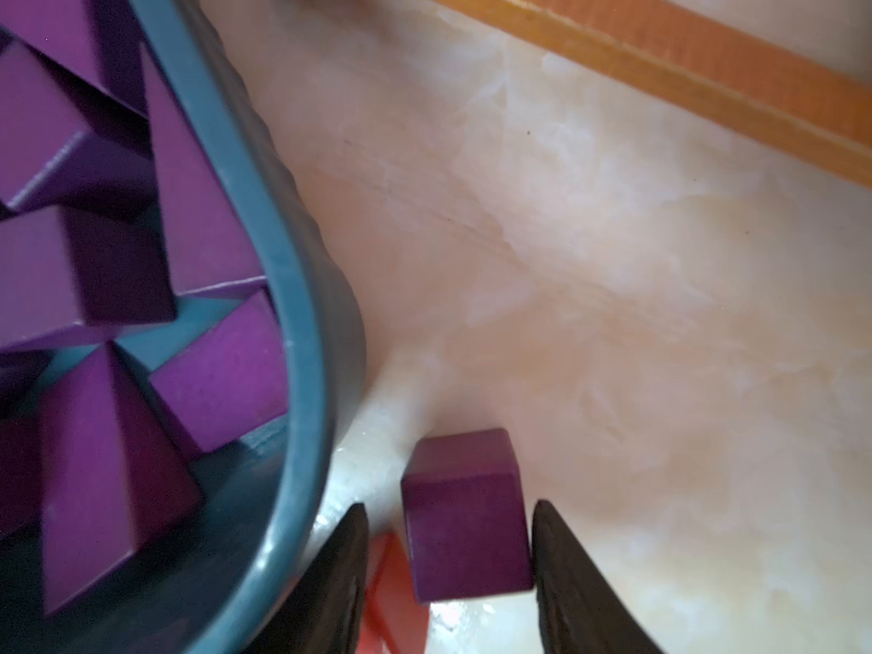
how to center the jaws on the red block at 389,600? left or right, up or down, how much 2 cm to the left, 2 cm down
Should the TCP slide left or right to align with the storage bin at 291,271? Left
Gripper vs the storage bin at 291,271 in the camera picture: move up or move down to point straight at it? Up
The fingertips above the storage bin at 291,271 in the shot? No
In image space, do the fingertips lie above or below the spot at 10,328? Below
